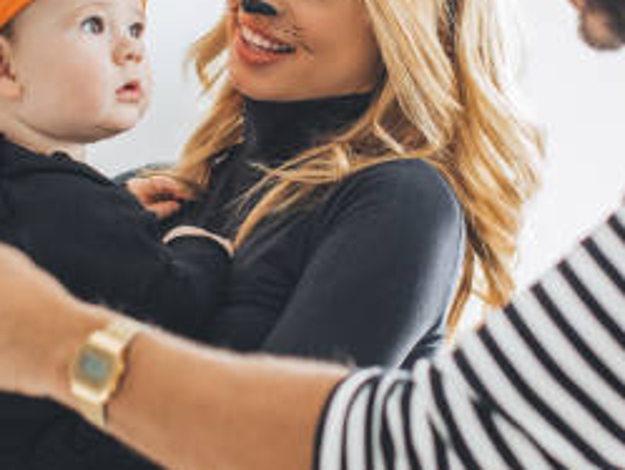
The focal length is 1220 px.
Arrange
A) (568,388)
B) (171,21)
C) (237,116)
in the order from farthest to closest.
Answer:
(171,21) > (237,116) > (568,388)

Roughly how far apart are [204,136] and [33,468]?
57cm

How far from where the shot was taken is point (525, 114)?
1.46 metres

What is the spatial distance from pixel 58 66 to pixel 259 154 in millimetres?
259

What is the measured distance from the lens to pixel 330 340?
108 cm

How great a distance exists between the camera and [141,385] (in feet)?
3.03

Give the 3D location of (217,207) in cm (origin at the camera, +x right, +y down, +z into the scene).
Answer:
(-12, -3, 148)

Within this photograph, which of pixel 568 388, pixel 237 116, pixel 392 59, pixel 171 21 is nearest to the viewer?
pixel 568 388

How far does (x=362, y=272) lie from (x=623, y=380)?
333 mm

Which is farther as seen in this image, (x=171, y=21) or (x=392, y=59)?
(x=171, y=21)

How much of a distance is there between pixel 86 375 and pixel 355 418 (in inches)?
8.2

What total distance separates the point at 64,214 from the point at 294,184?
0.79ft

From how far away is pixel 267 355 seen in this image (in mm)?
1051

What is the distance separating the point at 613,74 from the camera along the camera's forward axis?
309 cm

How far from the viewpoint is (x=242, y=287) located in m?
1.23

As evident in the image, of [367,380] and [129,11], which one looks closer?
[367,380]

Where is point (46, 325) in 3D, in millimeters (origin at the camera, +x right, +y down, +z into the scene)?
(-206, 69, 948)

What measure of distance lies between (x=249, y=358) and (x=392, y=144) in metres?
0.45

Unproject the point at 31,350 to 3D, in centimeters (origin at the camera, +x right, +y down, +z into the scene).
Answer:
(-22, 9, 95)

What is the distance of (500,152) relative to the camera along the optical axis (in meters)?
1.41

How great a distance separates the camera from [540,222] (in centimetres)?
304

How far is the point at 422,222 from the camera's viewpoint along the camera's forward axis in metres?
1.16

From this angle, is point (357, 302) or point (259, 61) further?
point (259, 61)
